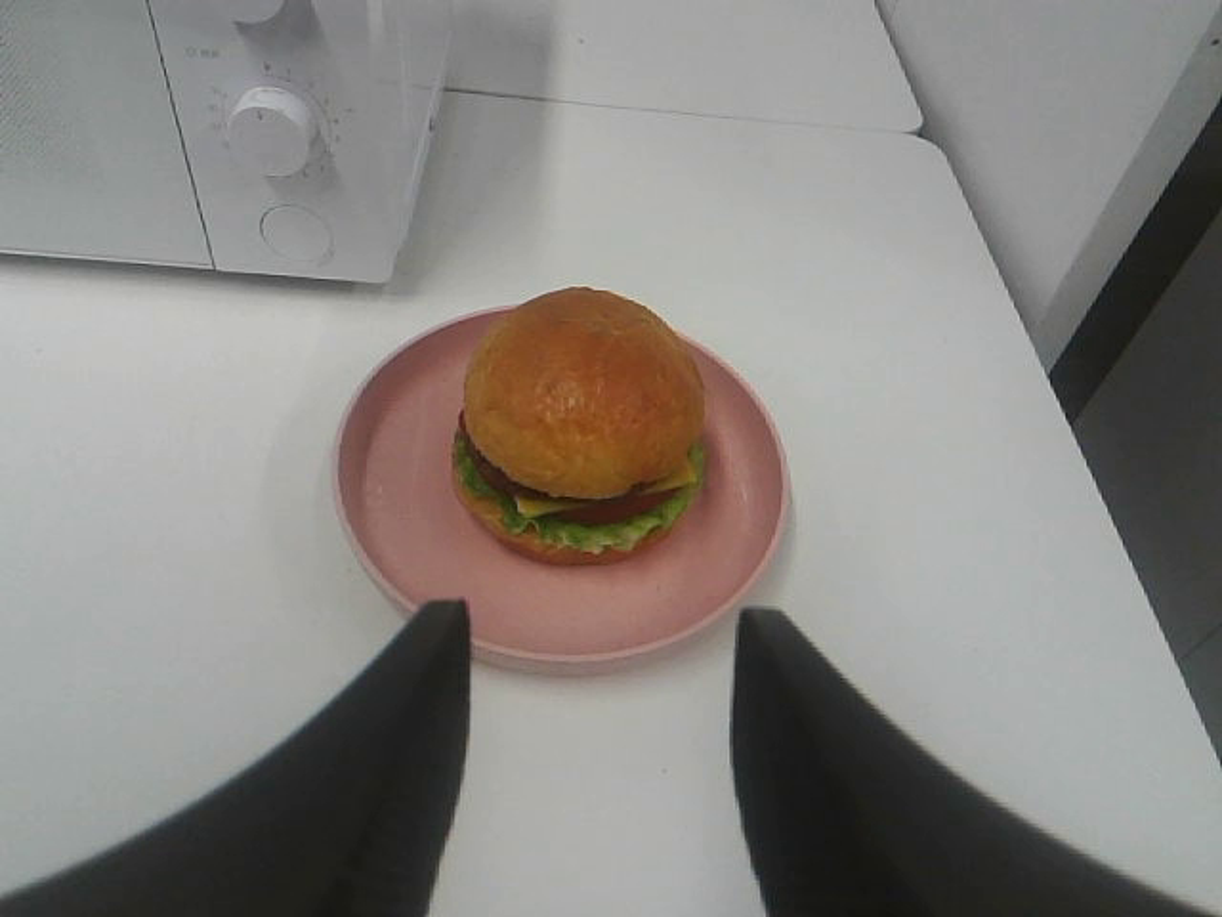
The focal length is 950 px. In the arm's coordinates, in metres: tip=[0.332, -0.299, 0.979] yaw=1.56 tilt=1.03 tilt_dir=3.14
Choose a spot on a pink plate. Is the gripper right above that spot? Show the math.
Pink plate: pixel (384, 501)
Spot straight below the gripper: below the image
Gap right in the image ≈ -0.096 m
Gap up in the image ≈ 0.188 m
Image right, in the arm's axes = (cos(yaw), sin(yaw)) = (cos(1.56), sin(1.56)) = (0.011, 1.000)
Image up, in the arm's axes = (-sin(yaw), cos(yaw)) = (-1.000, 0.011)
Move = gap right × image right + gap up × image up = -0.096 × (0.011, 1.000) + 0.188 × (-1.000, 0.011) = (-0.189, -0.094) m
New position = tip + move = (0.332, -0.299) + (-0.189, -0.094) = (0.143, -0.393) m
Length of the move = √((-0.189)² + (-0.094)²) = 0.211 m
Lined up (within 0.02 m)? 0.211 ≥ 0.02, so no
